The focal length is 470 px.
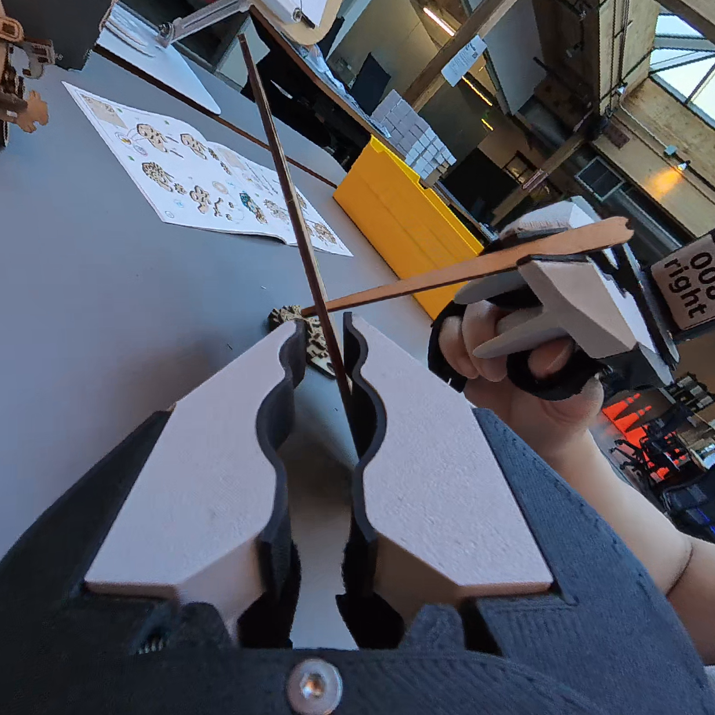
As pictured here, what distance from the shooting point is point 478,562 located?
0.068 metres

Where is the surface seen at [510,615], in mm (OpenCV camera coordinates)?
(20, 33, 61)

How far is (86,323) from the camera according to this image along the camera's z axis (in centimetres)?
19.6

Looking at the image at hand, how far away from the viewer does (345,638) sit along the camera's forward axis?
0.189 m

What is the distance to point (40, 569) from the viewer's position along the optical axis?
63mm

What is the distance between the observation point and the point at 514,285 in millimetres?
213

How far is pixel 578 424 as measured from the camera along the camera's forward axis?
0.849 ft

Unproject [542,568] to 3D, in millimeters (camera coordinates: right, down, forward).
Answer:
(26, 30, 67)

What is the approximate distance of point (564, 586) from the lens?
6.5 cm

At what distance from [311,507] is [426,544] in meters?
0.166

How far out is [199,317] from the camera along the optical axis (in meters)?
0.261

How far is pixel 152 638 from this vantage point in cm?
5.8

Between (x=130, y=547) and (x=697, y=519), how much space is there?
200.06 inches

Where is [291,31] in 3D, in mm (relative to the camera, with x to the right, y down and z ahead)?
(-76, -364, 522)
